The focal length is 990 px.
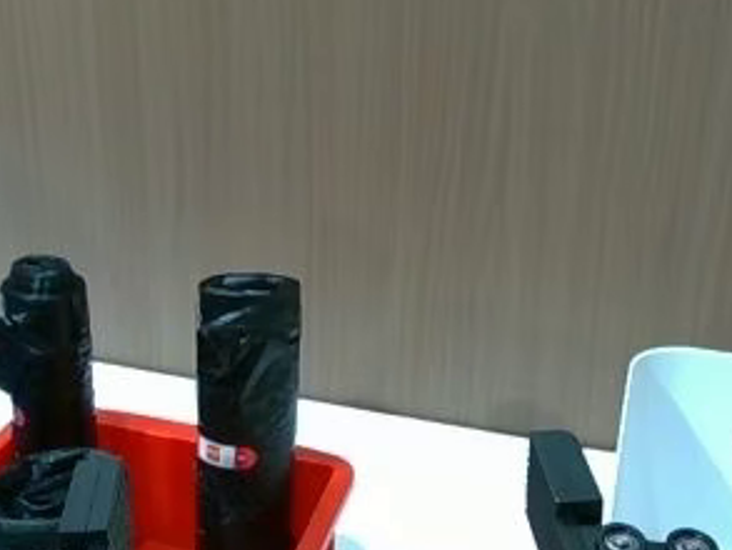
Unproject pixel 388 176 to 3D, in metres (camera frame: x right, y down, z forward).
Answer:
(0.013, -0.060, 0.592)

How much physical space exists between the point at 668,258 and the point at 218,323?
280 mm

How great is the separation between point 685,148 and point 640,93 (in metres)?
0.039

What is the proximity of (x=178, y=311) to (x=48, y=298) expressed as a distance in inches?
9.04

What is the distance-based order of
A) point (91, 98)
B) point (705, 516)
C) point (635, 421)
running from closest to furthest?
point (635, 421) < point (705, 516) < point (91, 98)

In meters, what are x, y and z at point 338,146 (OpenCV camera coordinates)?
(-0.017, -0.078, 0.592)

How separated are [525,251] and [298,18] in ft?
0.629

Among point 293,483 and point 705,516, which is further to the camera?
point 705,516

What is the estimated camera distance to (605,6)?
1.708ft

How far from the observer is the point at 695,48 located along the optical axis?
51.8 centimetres

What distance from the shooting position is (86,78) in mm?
616

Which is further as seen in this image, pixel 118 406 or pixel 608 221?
pixel 118 406

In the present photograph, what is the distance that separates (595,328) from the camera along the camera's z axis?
0.599m

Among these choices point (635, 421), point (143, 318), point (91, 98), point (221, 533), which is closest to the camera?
point (221, 533)

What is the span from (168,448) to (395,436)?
183mm

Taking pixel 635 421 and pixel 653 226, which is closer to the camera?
pixel 635 421

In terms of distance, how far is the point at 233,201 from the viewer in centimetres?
62.5

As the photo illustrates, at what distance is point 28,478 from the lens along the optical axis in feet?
1.000

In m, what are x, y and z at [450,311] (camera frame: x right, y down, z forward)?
(0.052, 0.021, 0.618)

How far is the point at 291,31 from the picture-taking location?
569 millimetres

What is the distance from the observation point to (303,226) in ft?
2.032

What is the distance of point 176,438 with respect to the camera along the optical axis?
19.32 inches

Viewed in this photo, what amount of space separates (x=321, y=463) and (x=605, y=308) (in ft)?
0.695
